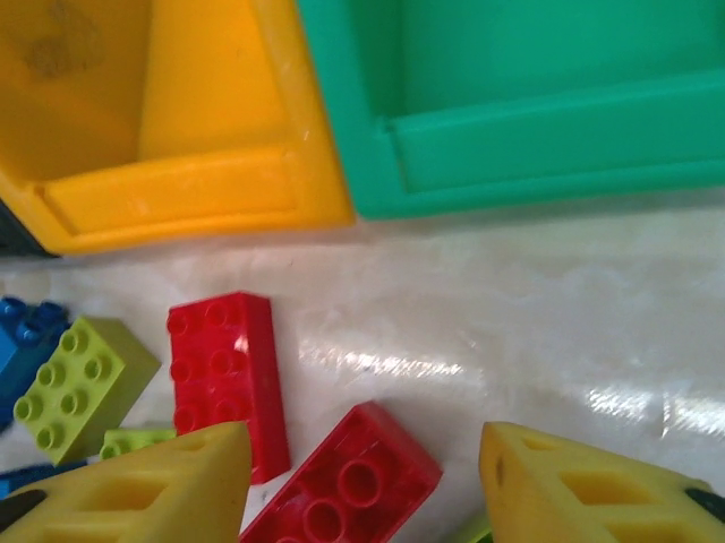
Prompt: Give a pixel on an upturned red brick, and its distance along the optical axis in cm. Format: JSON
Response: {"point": [346, 487], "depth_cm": 12.9}

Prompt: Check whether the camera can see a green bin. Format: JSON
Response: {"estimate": true}

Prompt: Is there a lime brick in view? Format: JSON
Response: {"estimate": true}

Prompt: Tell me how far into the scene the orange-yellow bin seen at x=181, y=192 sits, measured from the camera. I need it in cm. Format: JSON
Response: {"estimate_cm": 14.1}

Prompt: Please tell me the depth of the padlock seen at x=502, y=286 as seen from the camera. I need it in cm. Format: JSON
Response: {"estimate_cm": null}

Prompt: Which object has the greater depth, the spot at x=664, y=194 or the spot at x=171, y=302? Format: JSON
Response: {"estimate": "spot at x=171, y=302"}

